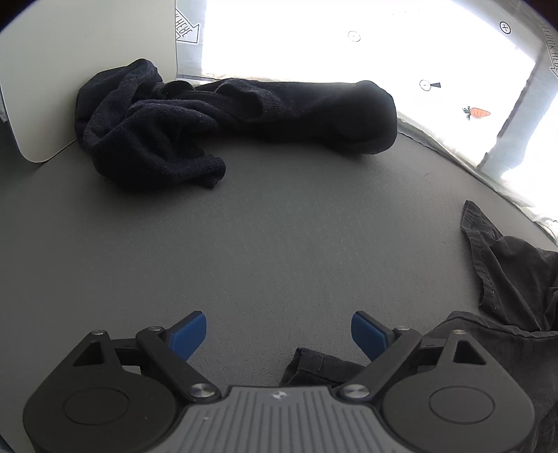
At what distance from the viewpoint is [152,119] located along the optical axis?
0.199m

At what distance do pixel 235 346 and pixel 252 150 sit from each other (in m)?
0.253

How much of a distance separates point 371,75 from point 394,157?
0.232 metres

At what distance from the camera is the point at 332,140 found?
35.5 centimetres

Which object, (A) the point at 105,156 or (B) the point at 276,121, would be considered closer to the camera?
(A) the point at 105,156

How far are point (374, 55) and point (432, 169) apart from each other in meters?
0.283

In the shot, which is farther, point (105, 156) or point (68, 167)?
point (68, 167)

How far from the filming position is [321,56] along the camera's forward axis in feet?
1.483

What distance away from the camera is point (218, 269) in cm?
21.6

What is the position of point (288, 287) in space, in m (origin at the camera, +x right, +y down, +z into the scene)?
(0.009, 0.027, 0.218)

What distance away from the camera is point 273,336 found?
0.625ft

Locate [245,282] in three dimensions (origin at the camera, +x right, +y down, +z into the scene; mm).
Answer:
(-27, 23, 213)

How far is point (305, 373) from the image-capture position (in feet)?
0.572

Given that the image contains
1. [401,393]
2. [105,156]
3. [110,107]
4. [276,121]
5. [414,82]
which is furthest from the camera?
[414,82]

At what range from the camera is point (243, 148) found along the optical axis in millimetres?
326

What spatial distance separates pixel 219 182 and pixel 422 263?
24.8 centimetres

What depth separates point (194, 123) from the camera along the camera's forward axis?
0.816 feet

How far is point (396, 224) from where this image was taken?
29.4 centimetres

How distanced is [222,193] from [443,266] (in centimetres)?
27.3

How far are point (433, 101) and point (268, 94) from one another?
417 millimetres

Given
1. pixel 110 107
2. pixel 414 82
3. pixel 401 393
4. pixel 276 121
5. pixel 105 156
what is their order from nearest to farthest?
pixel 401 393
pixel 105 156
pixel 110 107
pixel 276 121
pixel 414 82

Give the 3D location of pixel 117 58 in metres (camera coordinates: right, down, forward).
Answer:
(-0.272, -0.333, 0.280)

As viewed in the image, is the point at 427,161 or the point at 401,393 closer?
the point at 401,393
